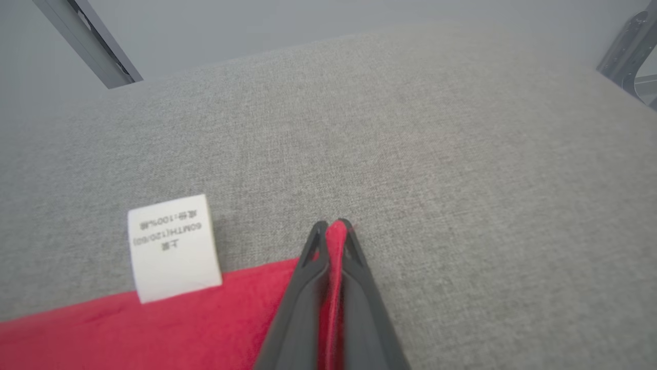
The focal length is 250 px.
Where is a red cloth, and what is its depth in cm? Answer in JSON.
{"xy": [197, 330], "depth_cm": 7.6}
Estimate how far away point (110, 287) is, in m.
0.089
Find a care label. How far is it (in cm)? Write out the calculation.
Position in the image: (170, 225)
Edge pixels: (163, 202), (181, 293)
Apparent size = √((181 − 163)² + (293 − 202)²) = 93 px
True size ≈ 3.0 cm
Depth = focal length × true size ÷ apparent size = 250 × 3.0 ÷ 93 = 8.1 cm
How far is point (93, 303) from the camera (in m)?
0.085
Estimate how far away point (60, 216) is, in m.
0.114
